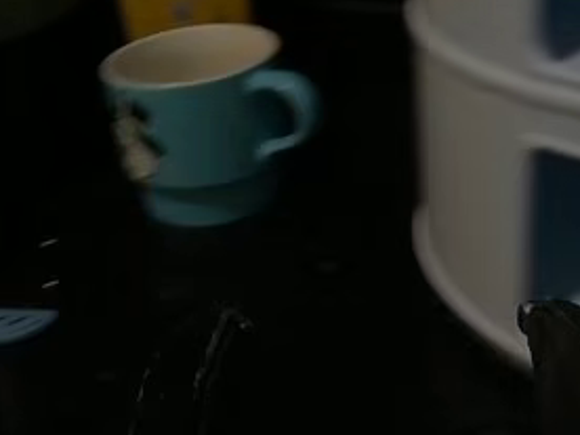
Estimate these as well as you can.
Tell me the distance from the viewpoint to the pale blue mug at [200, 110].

392 mm

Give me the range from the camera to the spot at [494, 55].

258 mm

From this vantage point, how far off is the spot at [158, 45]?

449 mm

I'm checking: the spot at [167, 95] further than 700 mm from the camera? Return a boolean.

false

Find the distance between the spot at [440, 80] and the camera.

292 mm

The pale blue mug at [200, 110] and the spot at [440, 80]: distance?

137 mm

